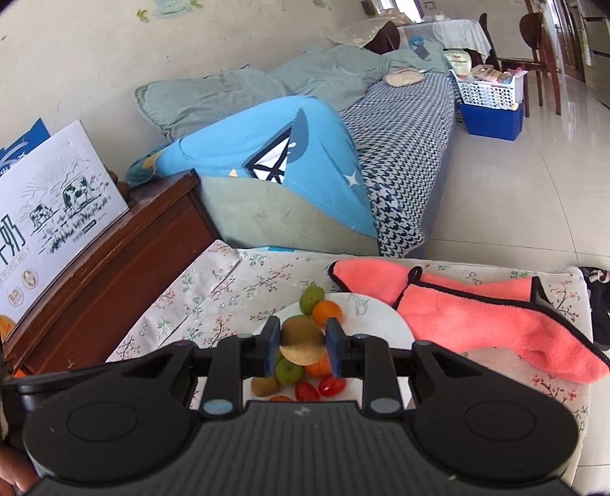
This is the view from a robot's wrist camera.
Q: How much distance separates the camera from the spot at pixel (347, 37) in mm?
A: 1432
Q: Need depth of the spot at pixel (327, 137) from the camera. Answer in mm.
A: 332
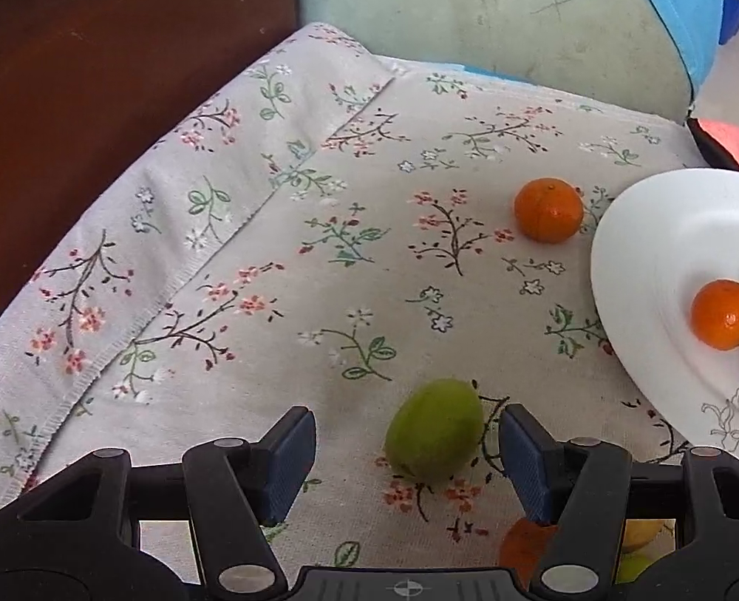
Q: How much distance separates the camera from the spot at pixel (114, 172) in mm?
A: 240
Q: Need depth of the spot at pixel (432, 511) from the camera. Answer in mm.
A: 167
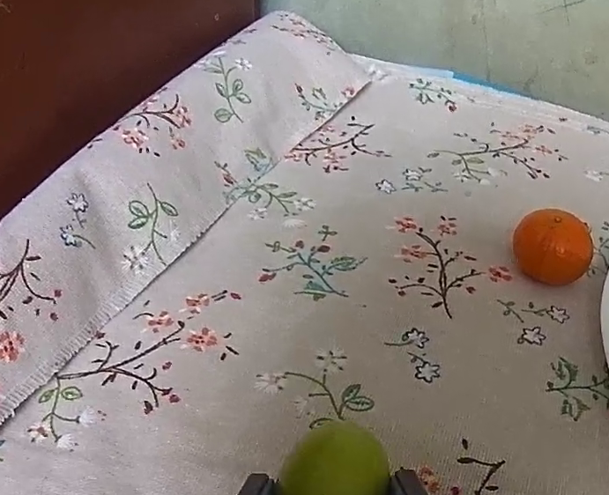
Q: How much distance separates the camera from the spot at pixel (367, 31) in mm?
A: 415
Q: Need depth of the spot at pixel (418, 165) from the camera. Answer in mm.
A: 325
